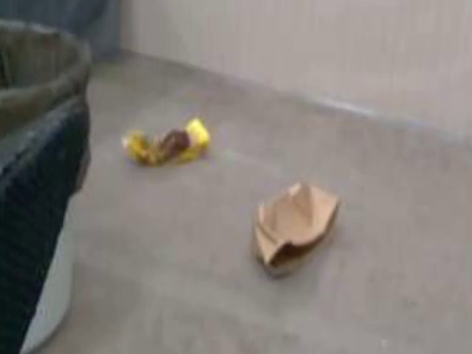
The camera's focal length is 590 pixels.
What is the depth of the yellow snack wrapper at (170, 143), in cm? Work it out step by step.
Real span ≈ 17.3 cm
Endpoints: (127, 153), (209, 136)
Span in pixels = √((209 − 127)² + (153 − 136)²) = 84 px
Distance = focal length × real span ÷ span in pixels = 590 × 17.3 ÷ 84 = 121.5 cm
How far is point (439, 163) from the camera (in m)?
1.357
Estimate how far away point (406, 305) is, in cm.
86.0
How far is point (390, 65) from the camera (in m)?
1.582
